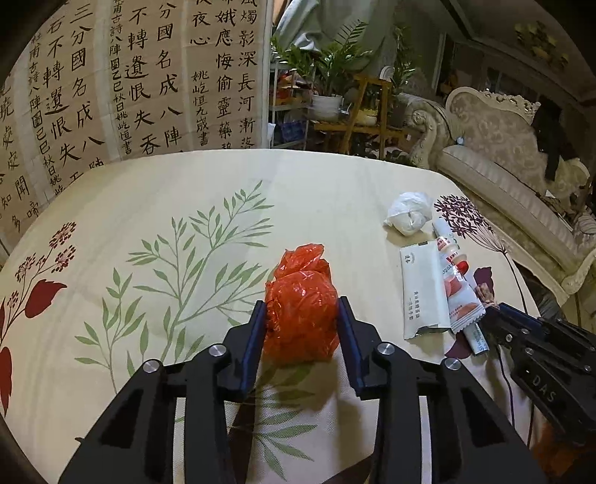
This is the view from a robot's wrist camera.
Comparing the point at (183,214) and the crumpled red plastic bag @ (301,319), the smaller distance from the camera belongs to the crumpled red plastic bag @ (301,319).
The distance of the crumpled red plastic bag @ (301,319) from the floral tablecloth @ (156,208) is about 22 cm.
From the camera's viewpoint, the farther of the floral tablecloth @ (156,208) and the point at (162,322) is the floral tablecloth @ (156,208).
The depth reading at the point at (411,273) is 18 cm.
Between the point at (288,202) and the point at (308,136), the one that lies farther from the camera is the point at (308,136).
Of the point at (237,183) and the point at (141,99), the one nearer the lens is the point at (237,183).
